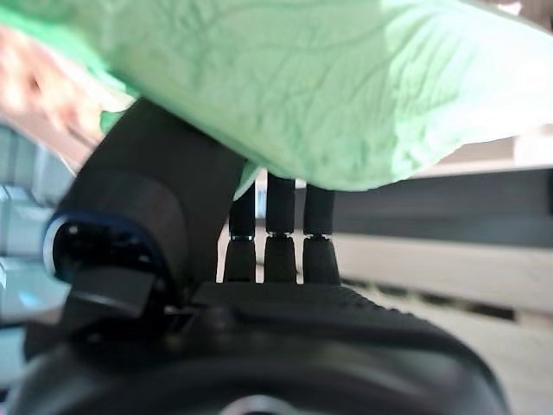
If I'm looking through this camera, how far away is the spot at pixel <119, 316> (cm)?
Approx. 5.0 cm.
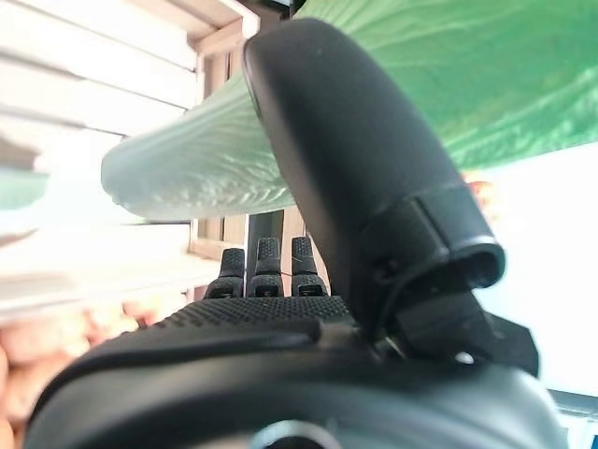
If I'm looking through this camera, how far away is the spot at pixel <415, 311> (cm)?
Approx. 5.8 cm.
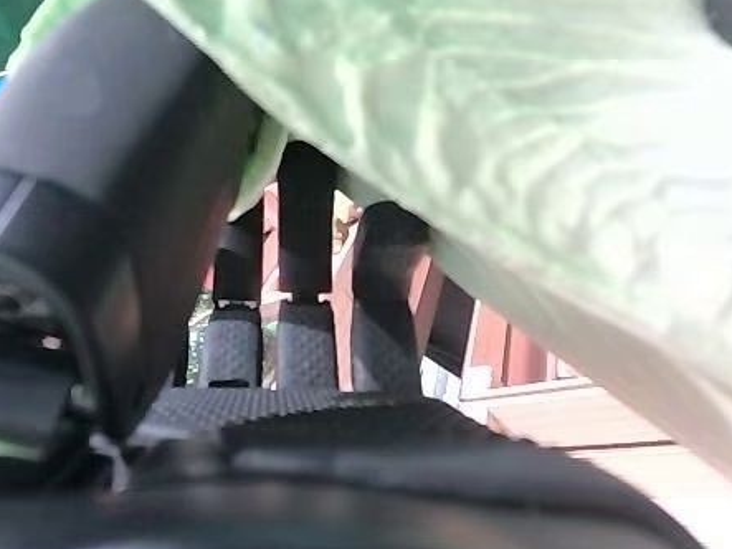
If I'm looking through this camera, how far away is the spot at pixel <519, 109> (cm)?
Approx. 8.2 cm.
